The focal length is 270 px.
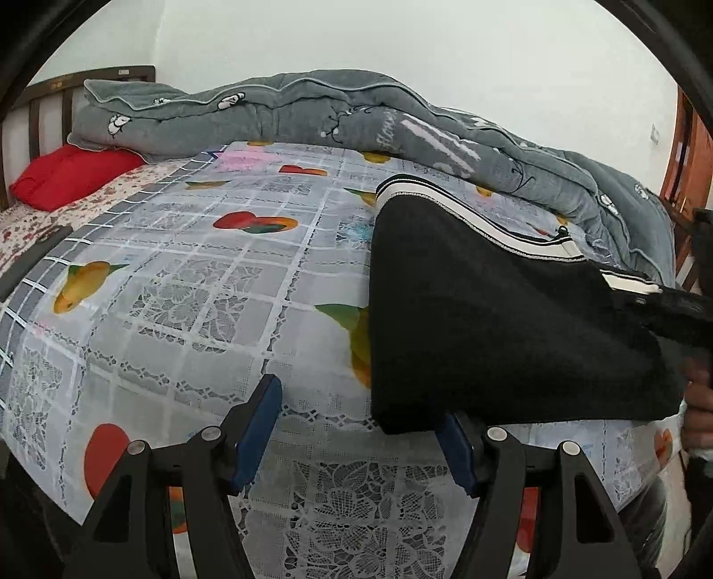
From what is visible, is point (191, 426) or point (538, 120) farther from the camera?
point (538, 120)

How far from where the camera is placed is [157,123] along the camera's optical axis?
390mm

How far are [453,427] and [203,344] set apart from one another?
12.6cm

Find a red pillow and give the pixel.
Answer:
(67, 179)

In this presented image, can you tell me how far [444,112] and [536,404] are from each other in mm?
641

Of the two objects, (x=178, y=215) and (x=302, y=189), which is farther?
(x=302, y=189)

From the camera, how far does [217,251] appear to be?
0.193m

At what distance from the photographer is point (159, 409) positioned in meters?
0.106

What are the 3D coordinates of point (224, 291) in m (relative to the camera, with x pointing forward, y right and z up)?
(0.161, -0.081, 0.011)

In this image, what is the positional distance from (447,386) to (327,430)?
58mm

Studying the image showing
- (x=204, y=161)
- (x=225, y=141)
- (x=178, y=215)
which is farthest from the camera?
(x=225, y=141)

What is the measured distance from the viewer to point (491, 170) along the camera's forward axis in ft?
1.546

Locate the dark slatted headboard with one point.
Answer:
[34, 124]

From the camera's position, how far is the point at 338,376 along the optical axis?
0.134 meters

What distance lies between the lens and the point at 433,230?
18.5 cm

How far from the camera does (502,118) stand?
2.022 ft

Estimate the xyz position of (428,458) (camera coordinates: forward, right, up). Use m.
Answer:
(0.116, 0.037, -0.073)

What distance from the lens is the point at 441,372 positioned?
0.111 metres

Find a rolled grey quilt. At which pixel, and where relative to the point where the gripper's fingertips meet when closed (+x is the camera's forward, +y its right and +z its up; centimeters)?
[312, 111], offset (34.5, -8.6, 46.0)

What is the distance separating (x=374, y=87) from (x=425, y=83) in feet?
0.944
